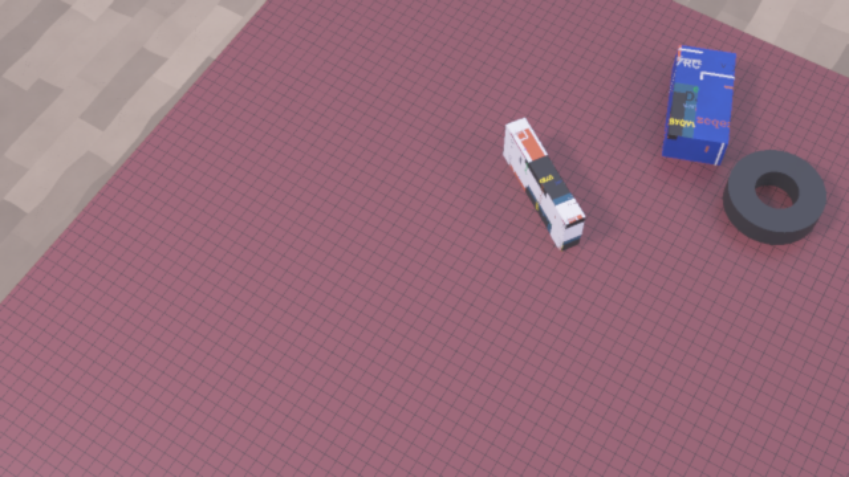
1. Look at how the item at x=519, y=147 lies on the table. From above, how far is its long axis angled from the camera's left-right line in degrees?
approx. 65 degrees
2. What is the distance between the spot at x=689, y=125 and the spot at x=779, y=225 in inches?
approx. 4 inches
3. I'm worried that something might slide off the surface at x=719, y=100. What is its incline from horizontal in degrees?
approx. 0 degrees
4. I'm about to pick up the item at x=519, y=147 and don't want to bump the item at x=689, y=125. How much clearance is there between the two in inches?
approx. 4 inches
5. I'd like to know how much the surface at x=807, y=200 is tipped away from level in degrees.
approx. 0 degrees
